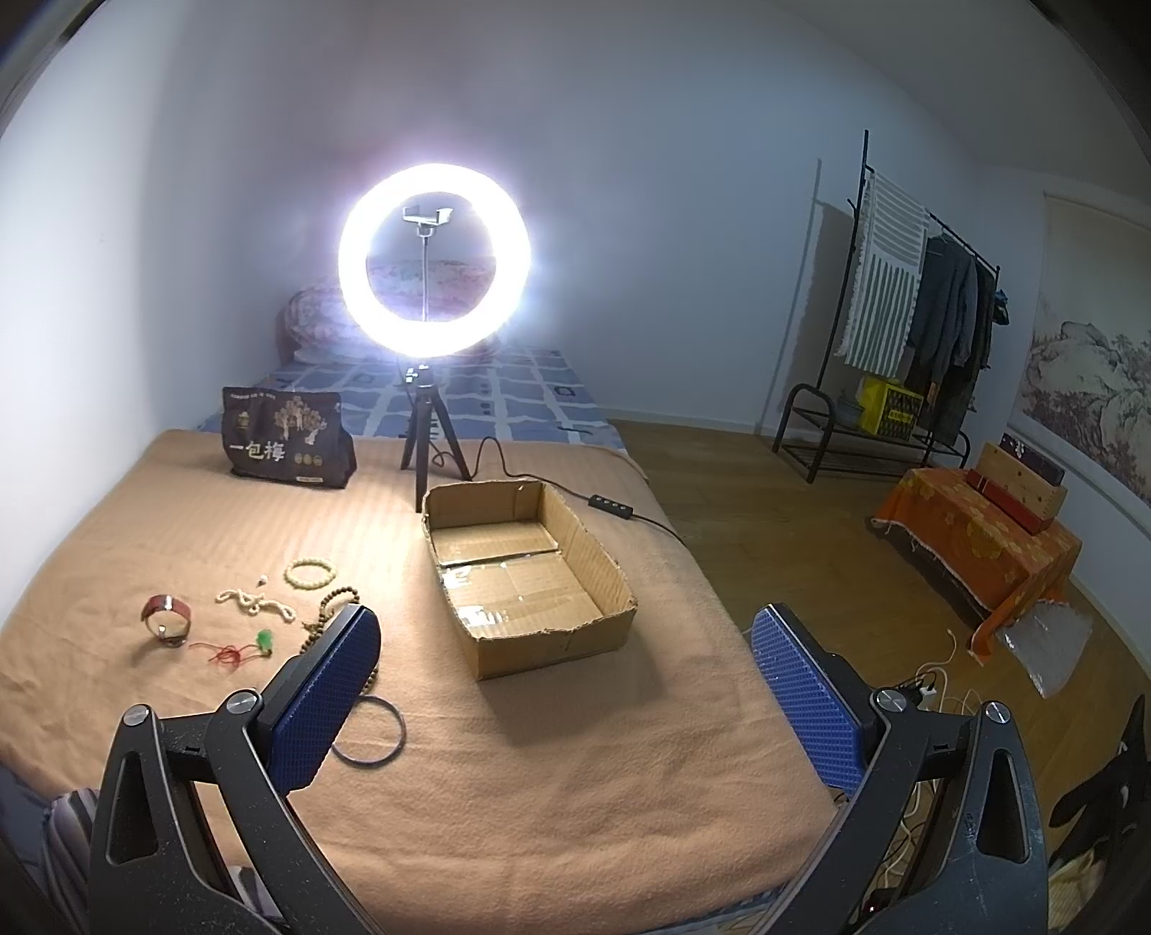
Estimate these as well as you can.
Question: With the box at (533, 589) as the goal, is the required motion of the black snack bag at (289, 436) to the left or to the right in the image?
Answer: right

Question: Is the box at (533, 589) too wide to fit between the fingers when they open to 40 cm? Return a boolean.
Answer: false

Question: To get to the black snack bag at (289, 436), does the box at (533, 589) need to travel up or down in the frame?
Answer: up

